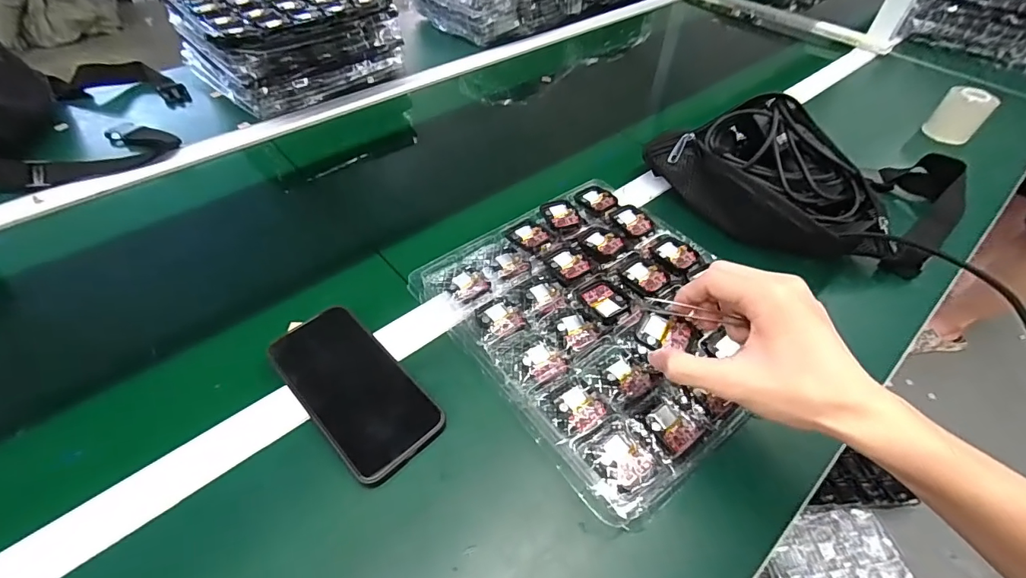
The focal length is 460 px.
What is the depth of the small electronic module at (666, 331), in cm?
35.7
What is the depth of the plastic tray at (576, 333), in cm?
43.7
